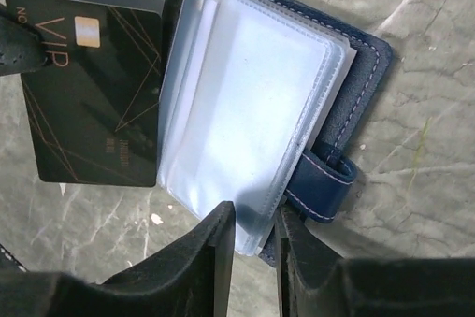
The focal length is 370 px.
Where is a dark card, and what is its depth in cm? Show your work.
Position in the image: (92, 102)
Opposite edges: (95, 4), (100, 183)
Size in the image = sqrt((100 - 95)^2 + (183 - 4)^2) = 179 px
Actual size ≈ 8.0 cm
Depth = focal length * actual size / size in the image = 370 * 8.0 / 179 = 16.5 cm
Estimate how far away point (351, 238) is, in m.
0.145
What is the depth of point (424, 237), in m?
0.131
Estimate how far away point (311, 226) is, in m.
0.152
